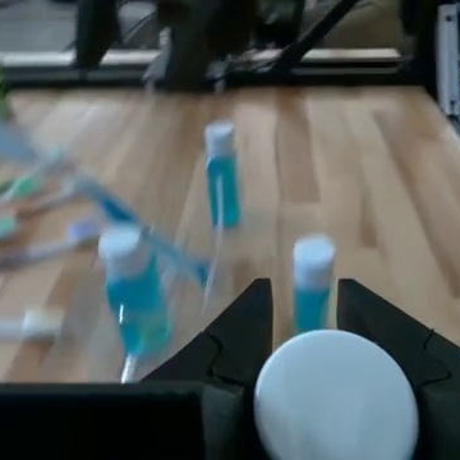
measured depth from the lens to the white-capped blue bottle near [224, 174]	40 centimeters
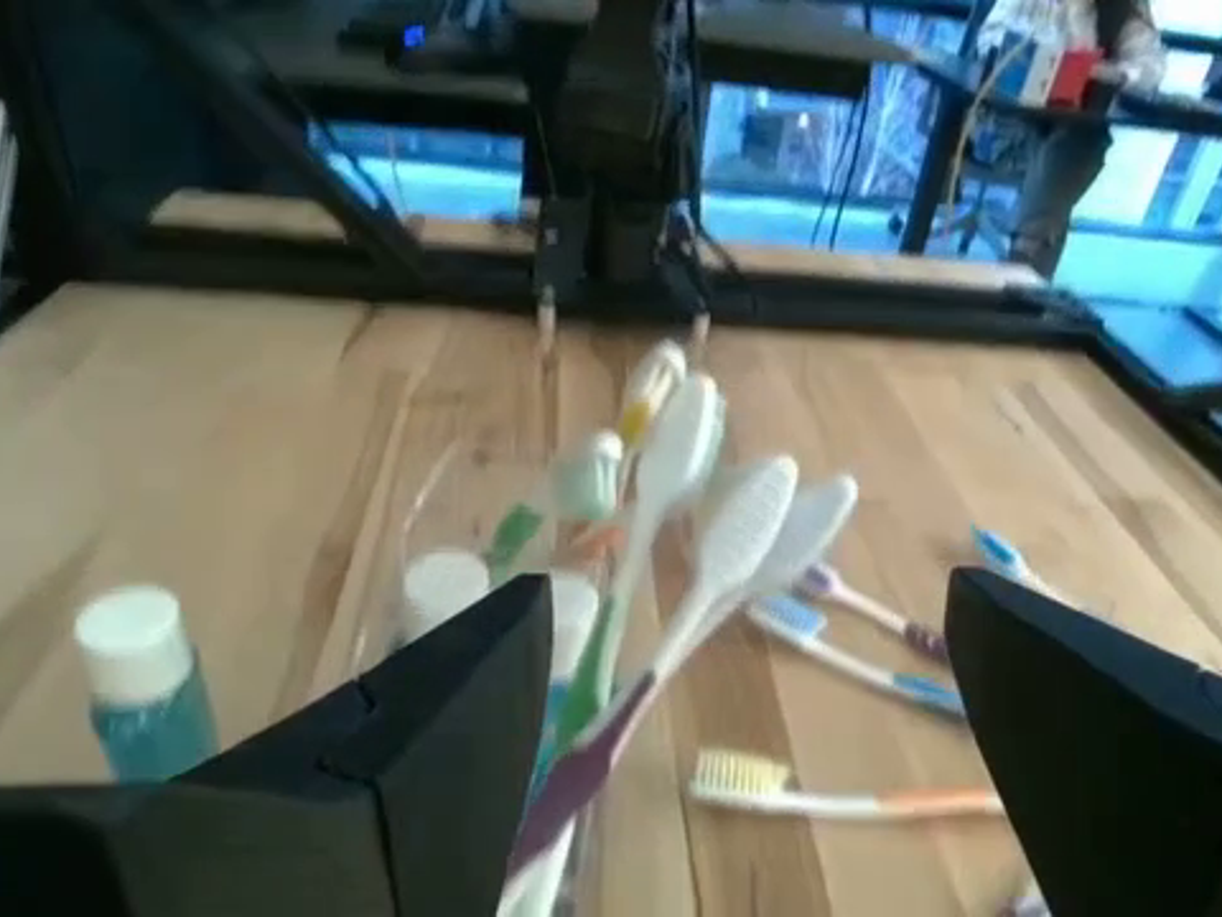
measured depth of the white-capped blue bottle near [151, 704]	21 centimeters
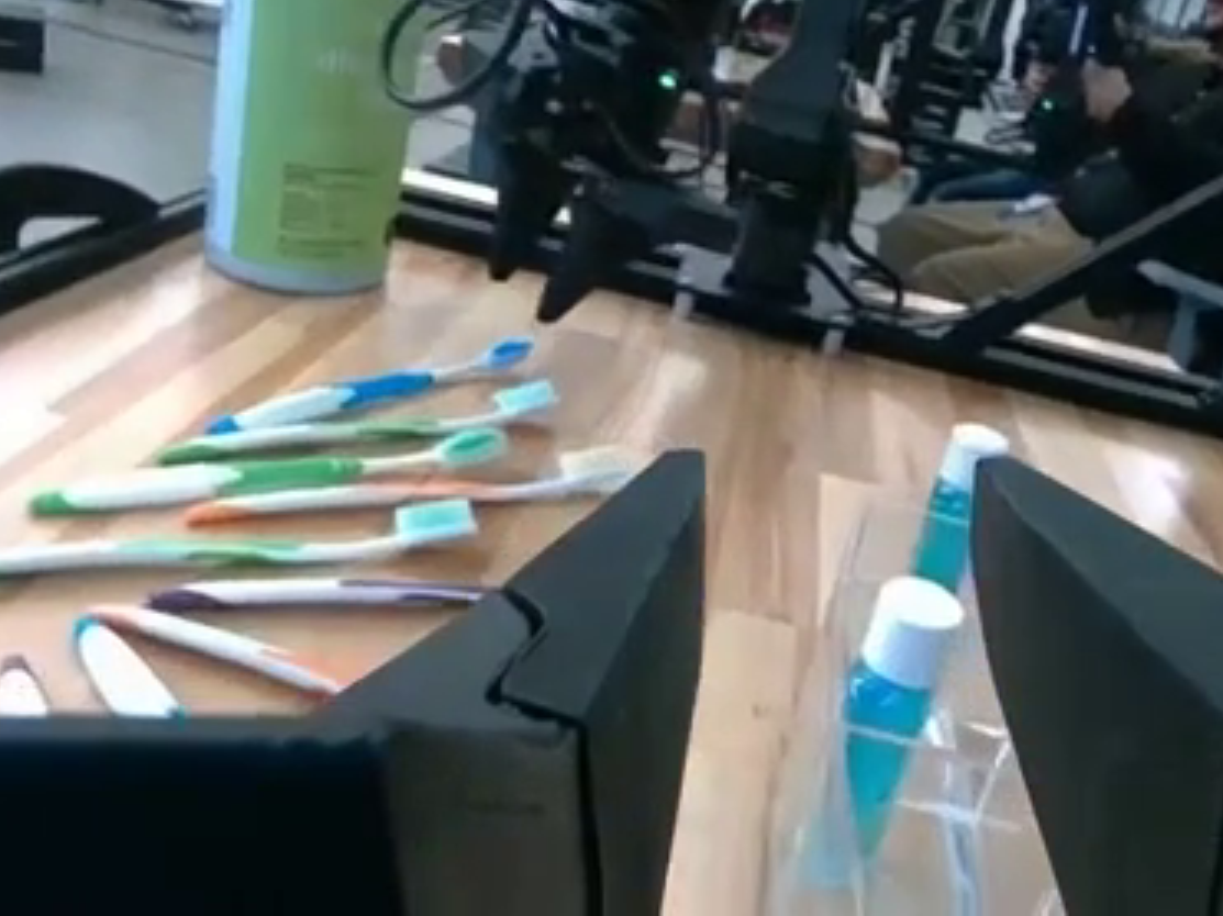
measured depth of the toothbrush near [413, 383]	61 centimeters
